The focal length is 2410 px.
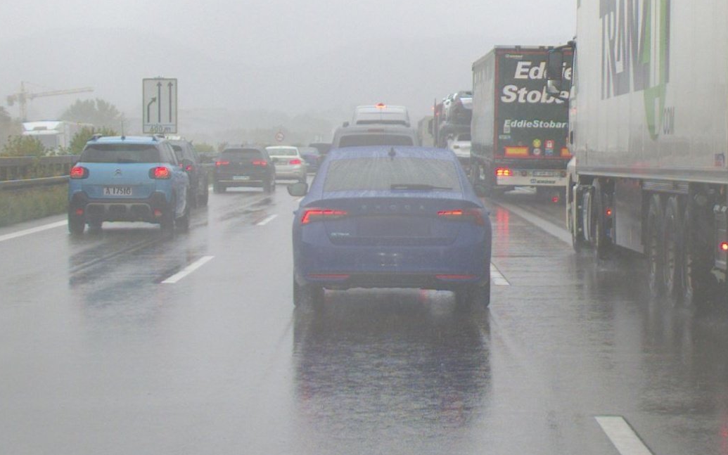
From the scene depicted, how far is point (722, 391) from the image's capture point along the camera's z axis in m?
17.0

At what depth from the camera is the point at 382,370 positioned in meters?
20.3

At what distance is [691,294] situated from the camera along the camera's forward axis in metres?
17.1

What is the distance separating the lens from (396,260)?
20.3 meters

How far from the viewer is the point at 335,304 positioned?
66.9 feet

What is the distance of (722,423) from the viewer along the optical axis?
55.5 feet

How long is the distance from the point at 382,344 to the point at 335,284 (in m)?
0.64

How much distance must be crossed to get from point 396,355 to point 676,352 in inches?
153

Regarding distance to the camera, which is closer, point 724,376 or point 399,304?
point 724,376

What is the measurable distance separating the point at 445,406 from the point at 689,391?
3.69m

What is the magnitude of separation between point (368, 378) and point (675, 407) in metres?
3.97

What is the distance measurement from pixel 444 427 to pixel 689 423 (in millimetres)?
3731

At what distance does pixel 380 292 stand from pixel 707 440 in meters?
4.25

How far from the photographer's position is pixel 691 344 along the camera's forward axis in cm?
1695

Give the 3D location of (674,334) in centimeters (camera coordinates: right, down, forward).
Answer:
(219, 75, 1701)

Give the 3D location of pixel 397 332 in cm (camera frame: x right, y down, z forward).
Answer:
(28, 88, 2035)

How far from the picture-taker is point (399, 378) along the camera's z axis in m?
20.3

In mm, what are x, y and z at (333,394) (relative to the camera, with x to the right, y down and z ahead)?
(-258, 1399, 20327)

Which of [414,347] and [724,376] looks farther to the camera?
[414,347]

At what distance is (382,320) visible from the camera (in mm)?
20347
